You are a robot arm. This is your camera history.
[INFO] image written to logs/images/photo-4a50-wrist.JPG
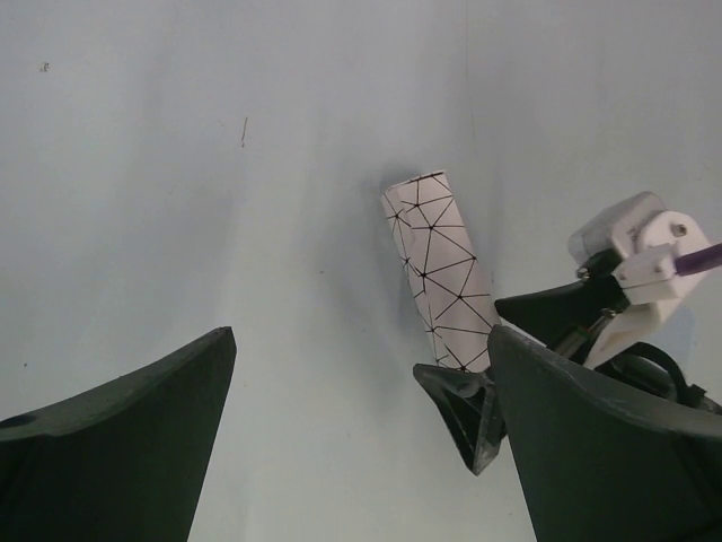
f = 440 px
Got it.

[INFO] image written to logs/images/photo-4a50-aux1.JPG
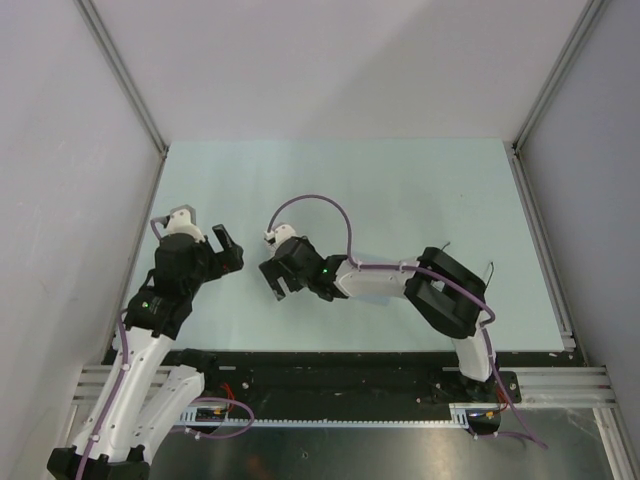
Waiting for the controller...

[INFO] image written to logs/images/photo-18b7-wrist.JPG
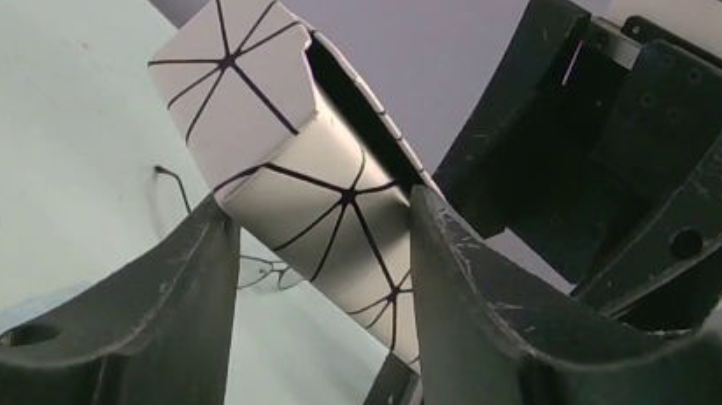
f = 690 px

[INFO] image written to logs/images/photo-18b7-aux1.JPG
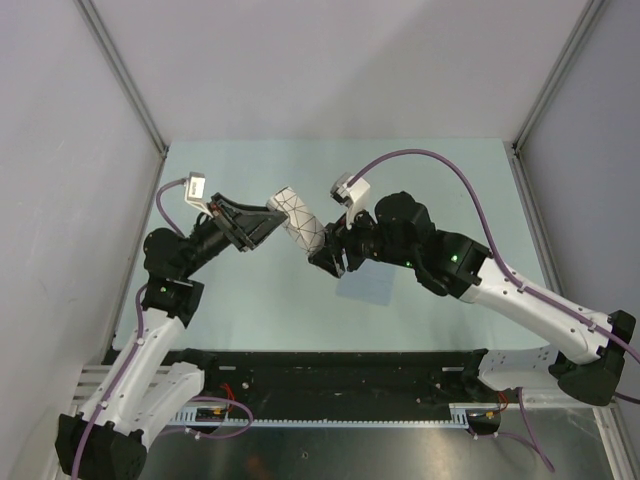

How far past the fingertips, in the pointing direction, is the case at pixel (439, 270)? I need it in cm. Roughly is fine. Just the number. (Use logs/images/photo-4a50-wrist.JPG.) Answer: 14
